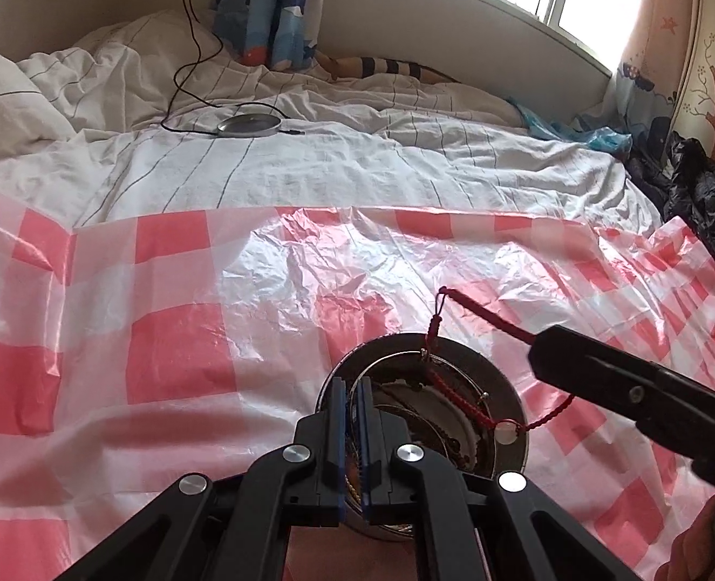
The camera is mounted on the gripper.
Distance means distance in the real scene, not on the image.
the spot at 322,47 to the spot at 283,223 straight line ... 802 mm.
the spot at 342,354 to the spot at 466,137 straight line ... 591 mm.
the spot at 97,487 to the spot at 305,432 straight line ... 115 mm.
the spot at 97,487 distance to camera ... 96 mm.
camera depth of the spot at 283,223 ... 257 mm.
